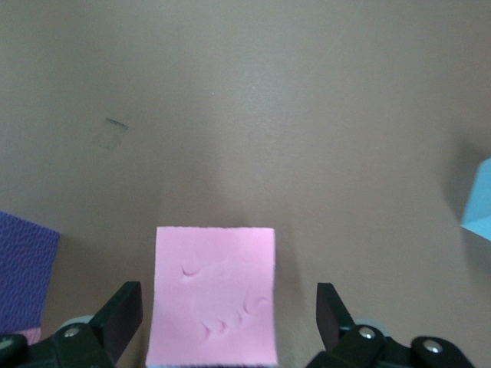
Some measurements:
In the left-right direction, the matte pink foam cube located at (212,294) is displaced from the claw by 6 mm to the left.
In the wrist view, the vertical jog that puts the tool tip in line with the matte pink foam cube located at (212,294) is 15 mm up.
